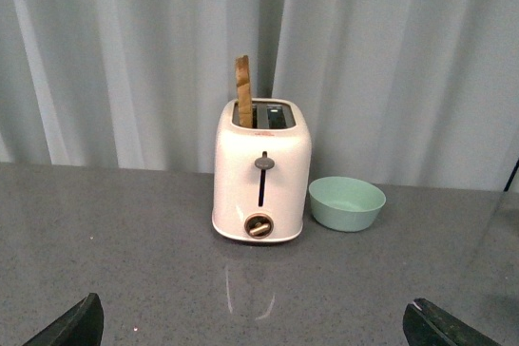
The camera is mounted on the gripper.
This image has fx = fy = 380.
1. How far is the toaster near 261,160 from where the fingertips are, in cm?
Approximately 37.8 centimetres.
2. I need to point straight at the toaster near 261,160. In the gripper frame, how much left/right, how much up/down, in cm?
4.7 centimetres to the right; 8.8 centimetres down.
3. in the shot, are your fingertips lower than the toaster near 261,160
Yes.
